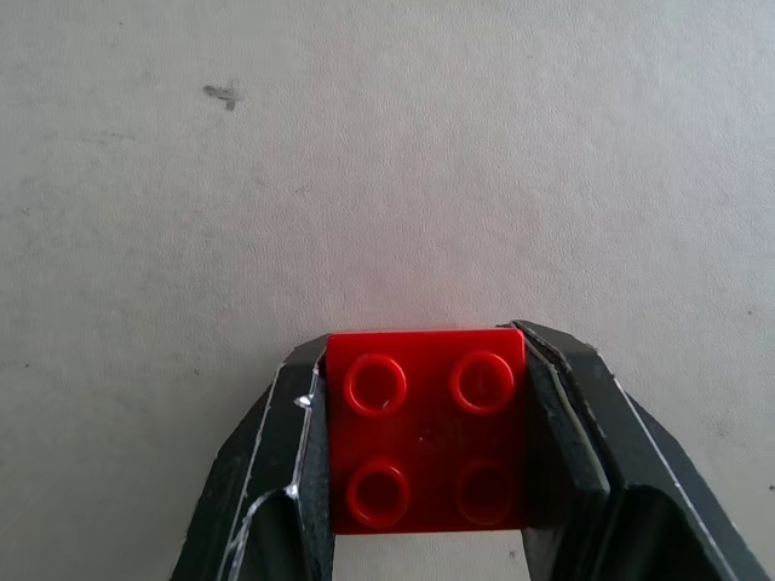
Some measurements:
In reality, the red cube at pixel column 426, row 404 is 3 centimetres wide.
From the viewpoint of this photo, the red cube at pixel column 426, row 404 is 8 centimetres away.
